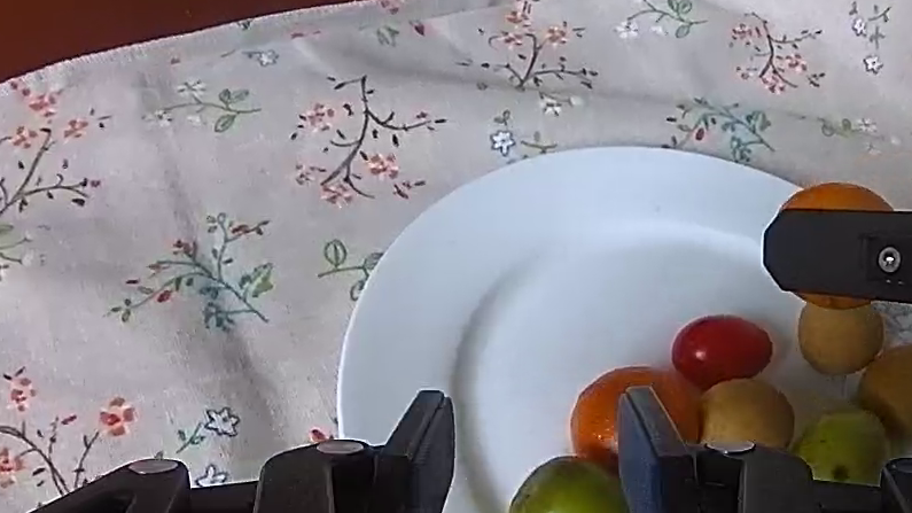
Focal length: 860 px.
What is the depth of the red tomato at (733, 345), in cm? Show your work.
Real size ≈ 3.0 cm
Edges: (672, 363), (769, 335)
Size in the image = √((769 − 672)² + (363 − 335)²) = 101 px
Depth = focal length × real size ÷ size in the image = 860 × 3.0 ÷ 101 = 25.5 cm
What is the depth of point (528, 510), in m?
0.186
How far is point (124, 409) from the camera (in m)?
0.211
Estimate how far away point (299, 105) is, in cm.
29.6
